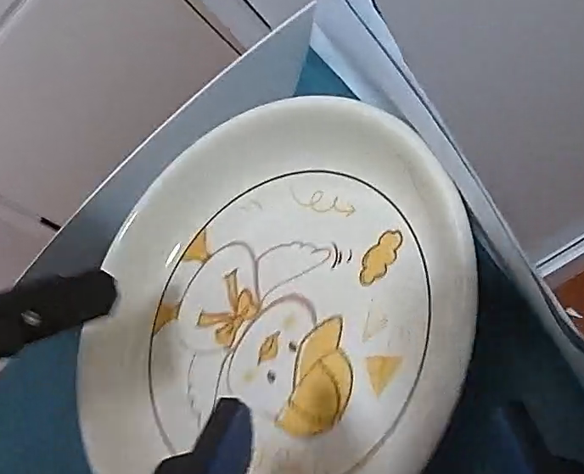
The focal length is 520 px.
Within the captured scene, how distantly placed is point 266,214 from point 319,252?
0.033m

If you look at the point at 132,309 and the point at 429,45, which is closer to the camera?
the point at 132,309

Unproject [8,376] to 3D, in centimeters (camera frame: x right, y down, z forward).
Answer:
(-19.2, 8.7, 30.5)

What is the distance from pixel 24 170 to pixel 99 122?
0.261 meters

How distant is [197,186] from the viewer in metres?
0.225

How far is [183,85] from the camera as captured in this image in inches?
49.08

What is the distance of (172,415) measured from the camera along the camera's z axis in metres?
0.201

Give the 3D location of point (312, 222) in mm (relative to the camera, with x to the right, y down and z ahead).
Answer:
(8, -5, 193)

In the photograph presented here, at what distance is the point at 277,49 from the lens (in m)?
0.221

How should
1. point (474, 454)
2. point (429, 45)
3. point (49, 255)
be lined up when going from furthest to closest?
point (429, 45)
point (49, 255)
point (474, 454)

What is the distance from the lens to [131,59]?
3.776ft

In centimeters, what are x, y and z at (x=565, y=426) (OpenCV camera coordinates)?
(7.6, 5.3, 12.5)

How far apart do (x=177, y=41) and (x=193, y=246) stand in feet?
3.462

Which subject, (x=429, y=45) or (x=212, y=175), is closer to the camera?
(x=212, y=175)

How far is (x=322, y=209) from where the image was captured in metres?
0.192

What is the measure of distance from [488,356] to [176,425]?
125 millimetres

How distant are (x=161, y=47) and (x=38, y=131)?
1.272 feet

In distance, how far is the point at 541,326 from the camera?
140mm

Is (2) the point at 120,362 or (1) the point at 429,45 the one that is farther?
(1) the point at 429,45

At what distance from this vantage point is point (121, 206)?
256 mm

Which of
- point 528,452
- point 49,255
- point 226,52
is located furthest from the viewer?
point 226,52

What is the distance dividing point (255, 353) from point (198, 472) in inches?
3.98

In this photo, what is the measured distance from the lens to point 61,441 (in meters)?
0.252
